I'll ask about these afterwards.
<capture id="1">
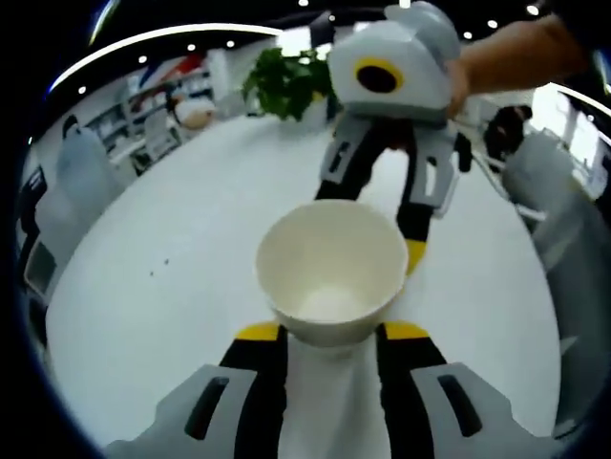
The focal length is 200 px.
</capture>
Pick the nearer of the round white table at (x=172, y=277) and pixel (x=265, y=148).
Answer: The round white table at (x=172, y=277)
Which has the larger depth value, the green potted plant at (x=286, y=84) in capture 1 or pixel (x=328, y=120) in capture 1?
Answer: Pixel (x=328, y=120) in capture 1
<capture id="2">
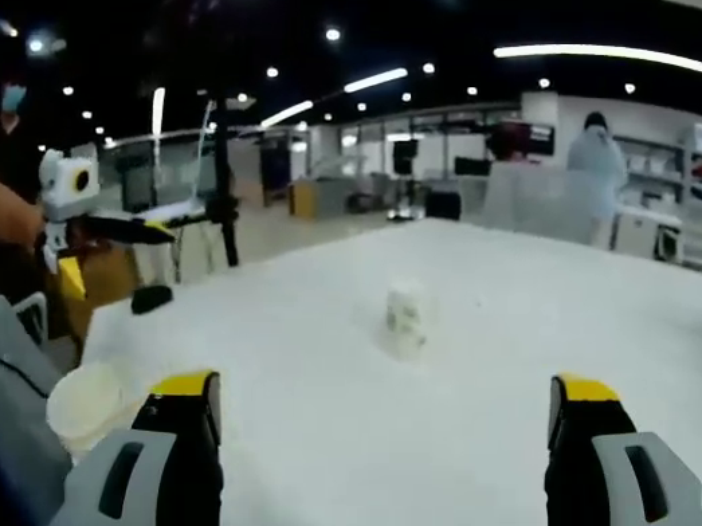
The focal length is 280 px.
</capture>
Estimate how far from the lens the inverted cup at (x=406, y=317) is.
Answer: 29.9 cm
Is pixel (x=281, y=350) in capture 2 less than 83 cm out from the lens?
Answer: Yes
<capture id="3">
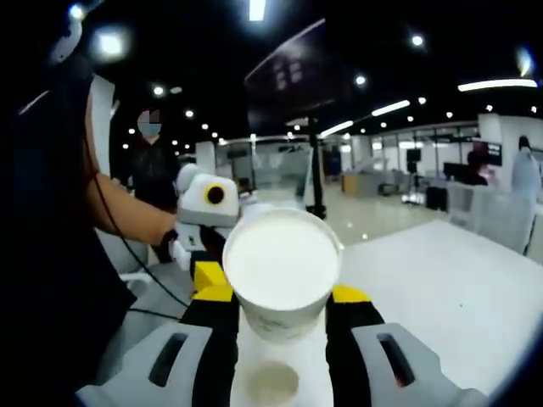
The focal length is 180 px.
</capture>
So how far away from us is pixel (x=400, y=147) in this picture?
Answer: 450.1 cm
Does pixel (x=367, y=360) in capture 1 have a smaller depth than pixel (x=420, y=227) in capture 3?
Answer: Yes
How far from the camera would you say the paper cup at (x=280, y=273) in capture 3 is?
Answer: 7.5 cm
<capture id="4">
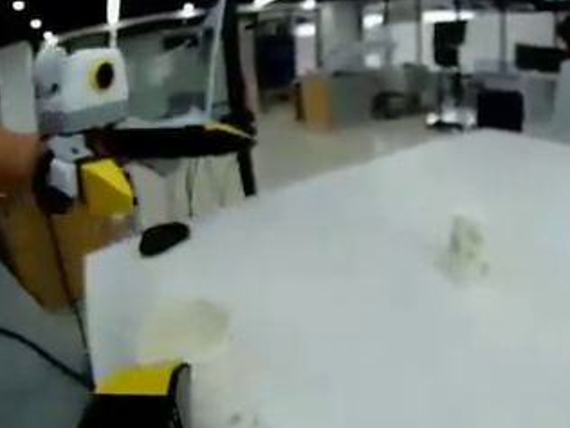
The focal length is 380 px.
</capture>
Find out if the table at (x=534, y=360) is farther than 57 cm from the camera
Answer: No
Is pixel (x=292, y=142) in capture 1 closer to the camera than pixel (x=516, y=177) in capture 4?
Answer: Yes
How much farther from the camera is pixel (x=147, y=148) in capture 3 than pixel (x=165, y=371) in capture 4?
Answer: 94.2 cm
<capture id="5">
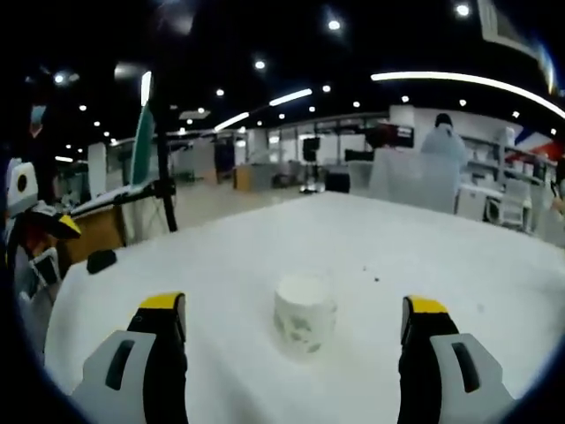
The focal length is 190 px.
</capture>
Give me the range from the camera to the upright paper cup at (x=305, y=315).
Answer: 13.1 cm
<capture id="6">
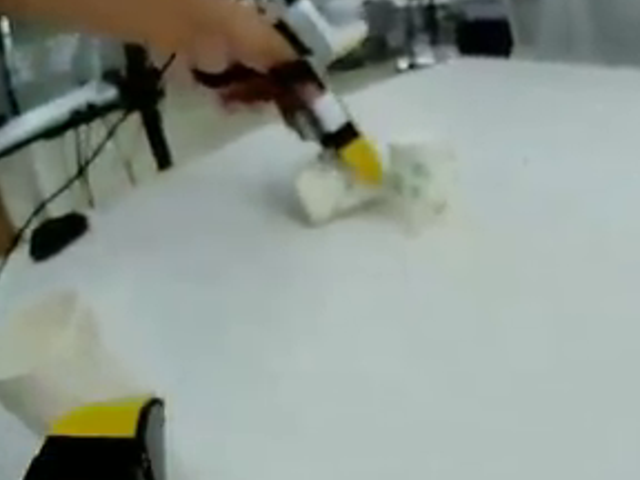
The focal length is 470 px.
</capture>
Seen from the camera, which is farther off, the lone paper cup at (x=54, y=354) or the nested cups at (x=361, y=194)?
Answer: The nested cups
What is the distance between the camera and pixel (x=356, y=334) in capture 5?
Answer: 17.4 cm
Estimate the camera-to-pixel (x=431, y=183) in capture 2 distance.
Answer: 499.0 cm
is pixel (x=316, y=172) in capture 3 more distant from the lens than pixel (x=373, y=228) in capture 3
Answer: No
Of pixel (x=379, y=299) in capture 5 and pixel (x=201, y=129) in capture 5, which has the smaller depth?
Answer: Pixel (x=379, y=299) in capture 5
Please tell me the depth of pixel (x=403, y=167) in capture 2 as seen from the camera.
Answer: 463.4 cm
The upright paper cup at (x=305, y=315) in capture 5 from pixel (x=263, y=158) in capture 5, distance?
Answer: 578.5 cm
